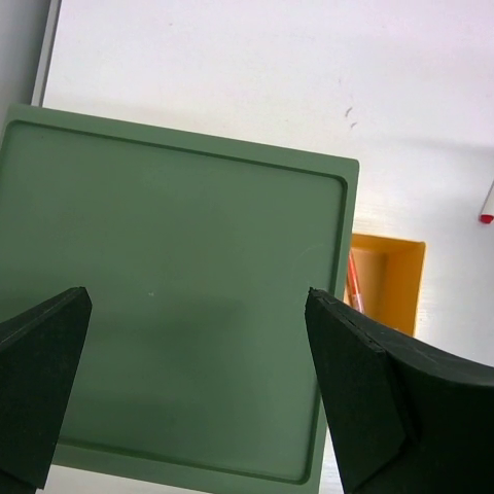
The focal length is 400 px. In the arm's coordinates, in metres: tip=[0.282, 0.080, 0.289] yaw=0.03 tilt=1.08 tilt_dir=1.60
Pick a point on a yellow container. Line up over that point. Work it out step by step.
Yellow container: at (389, 262)
Where the gripper would land: (198, 308)
Offset right in the image ≈ 0.200 m
Offset up in the image ≈ 0.060 m
Image right, in the arm's axes = (cos(yaw), sin(yaw)) = (cos(0.03), sin(0.03)) = (1.000, 0.030)
Image up, in the arm's axes = (-sin(yaw), cos(yaw)) = (-0.030, 1.000)
Move = offset right · image right + offset up · image up = 0.200 · (1.000, 0.030) + 0.060 · (-0.030, 1.000) = (0.198, 0.066) m
Target = tip + move = (0.282, 0.080) + (0.198, 0.066) = (0.480, 0.146) m
Distance to move = √(0.198² + 0.066²) = 0.209 m
Lined up before moving (within 0.02 m)? 0.209 ≥ 0.02, so no
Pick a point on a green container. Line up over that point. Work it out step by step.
Green container: at (198, 239)
Where the gripper would land: (198, 308)
Offset right in the image ≈ 0.000 m
Offset up in the image ≈ 0.037 m
Image right, in the arm's axes = (cos(yaw), sin(yaw)) = (cos(0.03), sin(0.03)) = (1.000, 0.030)
Image up, in the arm's axes = (-sin(yaw), cos(yaw)) = (-0.030, 1.000)
Move = offset right · image right + offset up · image up = 0.000 · (1.000, 0.030) + 0.037 · (-0.030, 1.000) = (-0.001, 0.037) m
Target = tip + move = (0.282, 0.080) + (-0.001, 0.037) = (0.281, 0.117) m
Distance to move = √((-0.001)² + 0.037²) = 0.037 m
Lined up before moving (within 0.02 m)? 0.037 ≥ 0.02, so no
